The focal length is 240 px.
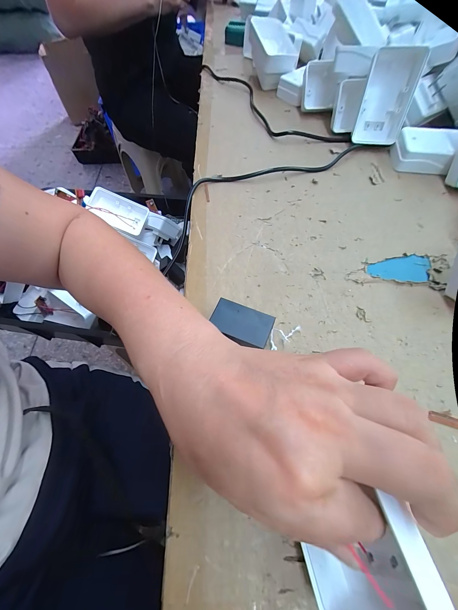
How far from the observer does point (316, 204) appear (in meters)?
0.279

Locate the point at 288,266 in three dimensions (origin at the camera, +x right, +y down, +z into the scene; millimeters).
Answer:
(58, -38, 237)

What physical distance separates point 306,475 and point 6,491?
28.4 cm

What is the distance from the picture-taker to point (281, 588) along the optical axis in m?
0.133

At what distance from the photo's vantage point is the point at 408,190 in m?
0.290

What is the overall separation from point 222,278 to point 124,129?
3.058 ft

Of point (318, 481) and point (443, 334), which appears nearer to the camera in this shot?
point (318, 481)

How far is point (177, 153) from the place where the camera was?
816 millimetres

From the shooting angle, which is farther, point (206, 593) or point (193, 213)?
point (193, 213)

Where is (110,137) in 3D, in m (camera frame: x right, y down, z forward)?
(-0.755, -1.067, 1.535)

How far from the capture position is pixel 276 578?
0.442ft

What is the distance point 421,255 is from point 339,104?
9.63 inches

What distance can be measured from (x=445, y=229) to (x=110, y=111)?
3.362 ft

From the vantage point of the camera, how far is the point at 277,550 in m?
0.140

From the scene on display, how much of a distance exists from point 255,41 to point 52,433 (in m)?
0.633

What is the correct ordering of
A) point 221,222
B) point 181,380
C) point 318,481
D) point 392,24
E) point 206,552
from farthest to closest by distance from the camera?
point 392,24, point 221,222, point 206,552, point 181,380, point 318,481

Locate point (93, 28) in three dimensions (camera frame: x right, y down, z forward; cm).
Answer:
(-33.6, -69.0, 60.2)

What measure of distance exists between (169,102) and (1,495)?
0.949m

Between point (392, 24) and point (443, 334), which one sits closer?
point (443, 334)

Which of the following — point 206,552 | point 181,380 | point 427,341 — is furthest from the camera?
point 427,341

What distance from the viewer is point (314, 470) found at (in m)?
0.084

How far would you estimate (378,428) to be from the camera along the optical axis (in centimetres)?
9.4

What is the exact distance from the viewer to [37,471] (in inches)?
9.17
